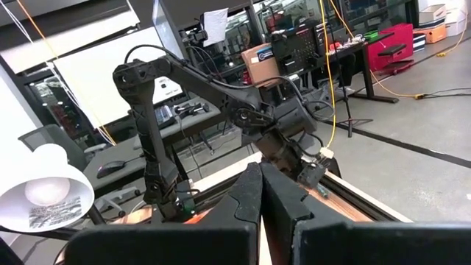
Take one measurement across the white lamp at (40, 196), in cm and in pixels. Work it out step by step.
Real size ≈ 12.4 cm
Edges: (22, 167), (59, 227)
Apparent size = √((59 − 22)² + (227 − 167)²) = 70 px
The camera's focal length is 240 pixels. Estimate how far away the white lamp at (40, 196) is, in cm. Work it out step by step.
Depth = focal length × real size ÷ apparent size = 240 × 12.4 ÷ 70 = 42.5 cm
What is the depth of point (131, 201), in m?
2.780
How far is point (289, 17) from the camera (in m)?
3.694
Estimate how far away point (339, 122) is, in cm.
270.1
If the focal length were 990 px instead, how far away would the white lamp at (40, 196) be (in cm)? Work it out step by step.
Depth = focal length × real size ÷ apparent size = 990 × 12.4 ÷ 70 = 175.4 cm
